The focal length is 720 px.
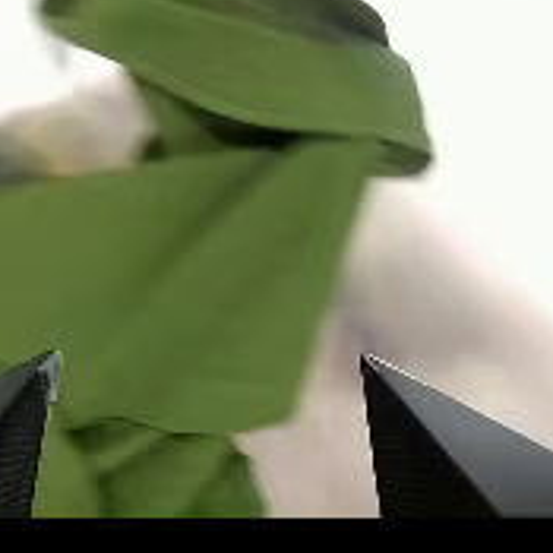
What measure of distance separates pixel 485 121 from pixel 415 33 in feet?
0.187

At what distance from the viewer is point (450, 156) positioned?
36.9 cm

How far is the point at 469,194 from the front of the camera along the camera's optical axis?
1.205ft

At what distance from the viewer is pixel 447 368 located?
14.24 inches

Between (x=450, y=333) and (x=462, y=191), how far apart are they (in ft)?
0.230

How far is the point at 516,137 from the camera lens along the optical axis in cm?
36.7

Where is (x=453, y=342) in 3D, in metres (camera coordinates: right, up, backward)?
(0.086, -0.032, -0.363)

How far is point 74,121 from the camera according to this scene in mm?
384

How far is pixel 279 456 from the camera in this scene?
0.353m

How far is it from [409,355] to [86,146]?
198mm

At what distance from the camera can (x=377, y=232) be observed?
1.210 ft

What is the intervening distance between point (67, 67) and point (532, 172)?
0.246 meters

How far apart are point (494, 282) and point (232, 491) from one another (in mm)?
161

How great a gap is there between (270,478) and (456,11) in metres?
0.249

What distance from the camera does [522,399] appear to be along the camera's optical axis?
35.8cm

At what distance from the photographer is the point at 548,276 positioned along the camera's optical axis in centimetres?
36.2

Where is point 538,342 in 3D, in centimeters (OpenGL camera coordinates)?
(12.4, -3.2, -36.0)

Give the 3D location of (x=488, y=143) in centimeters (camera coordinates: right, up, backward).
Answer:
(10.3, 6.5, -36.8)
